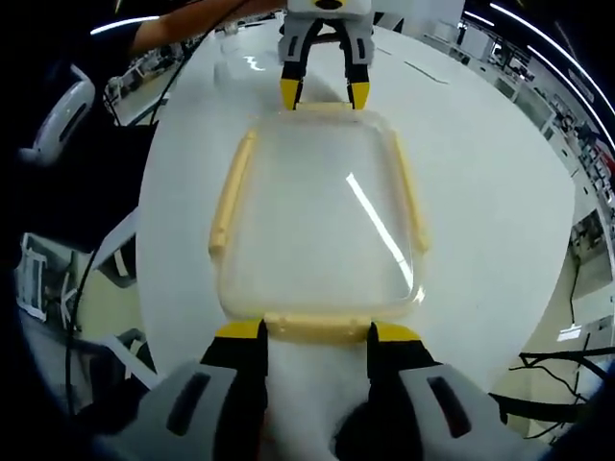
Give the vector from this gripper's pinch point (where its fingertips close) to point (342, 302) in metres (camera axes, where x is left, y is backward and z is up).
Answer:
(-0.005, -0.003, 0.010)

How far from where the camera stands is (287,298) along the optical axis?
131mm

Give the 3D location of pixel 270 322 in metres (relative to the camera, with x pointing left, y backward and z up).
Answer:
(0.029, -0.112, -0.053)

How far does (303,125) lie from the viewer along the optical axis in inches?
7.97

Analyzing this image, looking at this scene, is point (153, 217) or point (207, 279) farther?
point (153, 217)

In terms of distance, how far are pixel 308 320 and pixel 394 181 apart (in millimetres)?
137

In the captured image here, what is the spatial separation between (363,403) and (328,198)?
0.524 feet

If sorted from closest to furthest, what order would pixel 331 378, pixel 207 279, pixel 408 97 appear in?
pixel 331 378, pixel 207 279, pixel 408 97

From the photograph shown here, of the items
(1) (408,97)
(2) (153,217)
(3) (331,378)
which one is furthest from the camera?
(1) (408,97)

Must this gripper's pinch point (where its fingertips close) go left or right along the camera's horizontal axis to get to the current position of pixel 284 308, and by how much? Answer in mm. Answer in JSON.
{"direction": "left", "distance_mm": 34}

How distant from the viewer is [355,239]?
14.9cm

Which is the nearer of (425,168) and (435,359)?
(435,359)

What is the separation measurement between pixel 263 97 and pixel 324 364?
315 mm

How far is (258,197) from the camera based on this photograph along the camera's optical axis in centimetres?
16.2

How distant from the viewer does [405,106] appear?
0.769 feet

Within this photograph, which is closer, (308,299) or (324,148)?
(308,299)

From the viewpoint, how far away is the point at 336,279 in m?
0.137

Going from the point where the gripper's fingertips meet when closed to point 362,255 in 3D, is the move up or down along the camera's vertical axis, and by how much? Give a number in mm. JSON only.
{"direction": "up", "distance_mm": 40}

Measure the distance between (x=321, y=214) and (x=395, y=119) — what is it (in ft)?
0.566

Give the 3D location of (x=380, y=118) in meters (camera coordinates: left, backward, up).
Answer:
(-0.076, -0.214, 0.143)

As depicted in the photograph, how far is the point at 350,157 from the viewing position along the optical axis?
18.2cm

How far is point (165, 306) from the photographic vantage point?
0.122m

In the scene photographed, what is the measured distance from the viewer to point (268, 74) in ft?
0.899

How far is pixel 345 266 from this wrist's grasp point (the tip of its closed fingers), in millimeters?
36

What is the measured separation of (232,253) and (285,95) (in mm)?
174

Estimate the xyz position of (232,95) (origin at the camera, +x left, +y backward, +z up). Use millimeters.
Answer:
(136, -242, 218)

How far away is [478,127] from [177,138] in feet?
1.578
